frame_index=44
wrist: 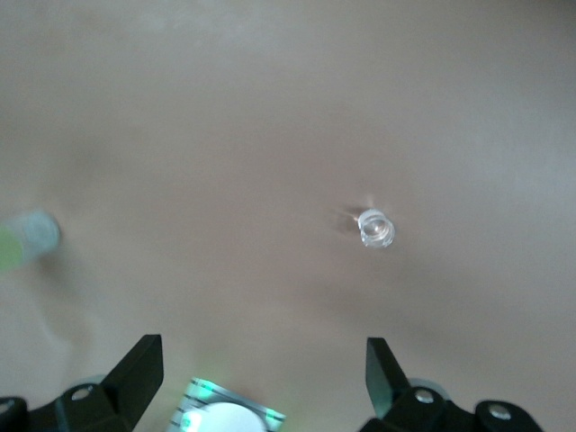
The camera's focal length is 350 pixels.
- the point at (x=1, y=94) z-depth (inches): 21.7
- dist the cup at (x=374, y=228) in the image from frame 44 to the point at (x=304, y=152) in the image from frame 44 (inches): 6.2
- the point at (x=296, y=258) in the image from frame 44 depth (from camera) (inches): 23.3
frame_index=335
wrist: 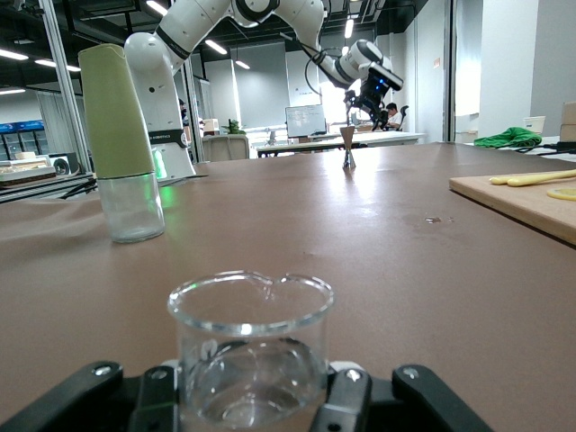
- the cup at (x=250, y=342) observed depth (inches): 5.4
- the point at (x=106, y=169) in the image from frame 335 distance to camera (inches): 16.4
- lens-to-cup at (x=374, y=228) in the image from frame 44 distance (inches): 20.8
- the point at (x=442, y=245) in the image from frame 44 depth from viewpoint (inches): 22.2
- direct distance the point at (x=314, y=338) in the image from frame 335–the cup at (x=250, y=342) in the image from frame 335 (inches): 2.3
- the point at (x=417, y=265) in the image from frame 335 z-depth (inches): 11.5
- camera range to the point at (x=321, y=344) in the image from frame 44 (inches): 24.9
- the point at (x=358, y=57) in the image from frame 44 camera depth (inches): 19.6
